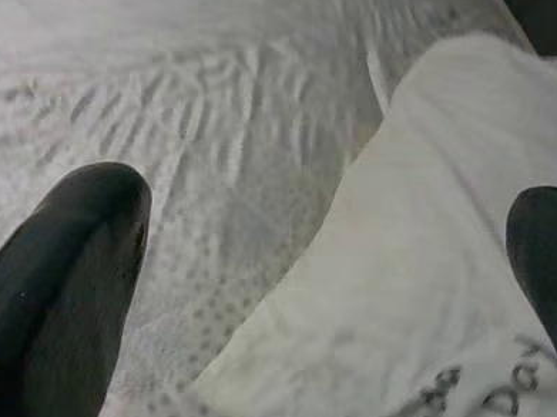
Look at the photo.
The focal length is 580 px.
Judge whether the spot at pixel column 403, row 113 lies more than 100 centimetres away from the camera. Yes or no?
no
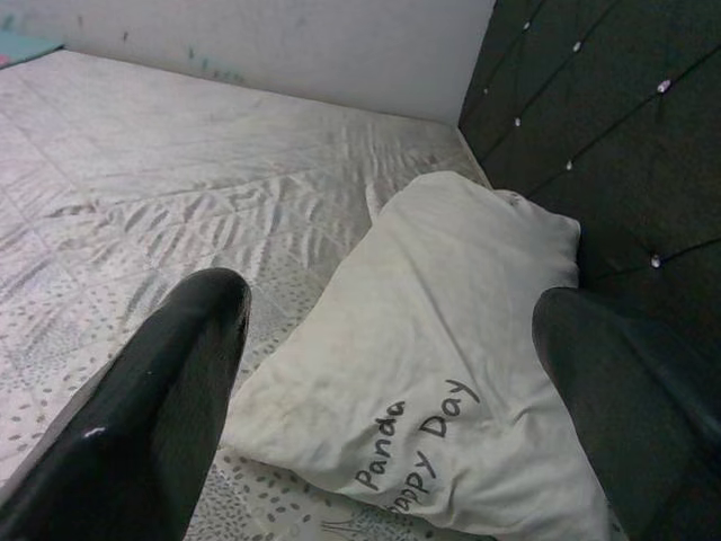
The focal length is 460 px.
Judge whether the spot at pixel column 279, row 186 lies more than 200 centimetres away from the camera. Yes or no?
no
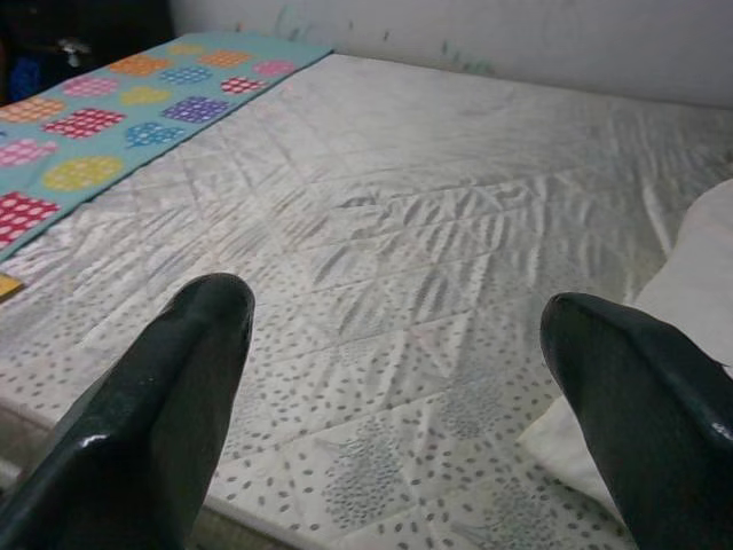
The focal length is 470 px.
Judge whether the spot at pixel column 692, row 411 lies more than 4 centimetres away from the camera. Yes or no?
yes
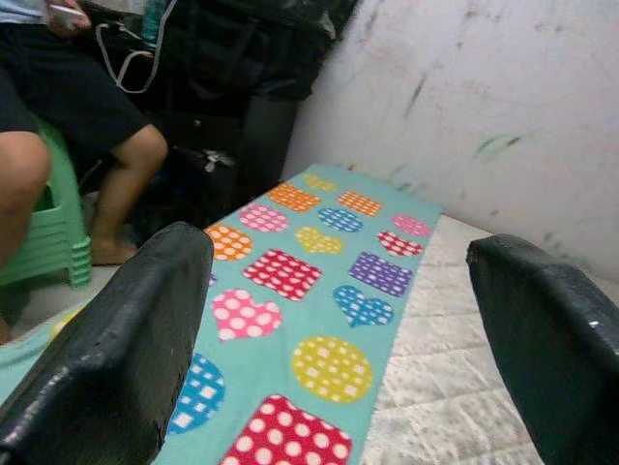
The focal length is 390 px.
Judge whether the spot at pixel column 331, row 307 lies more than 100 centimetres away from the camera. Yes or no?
no
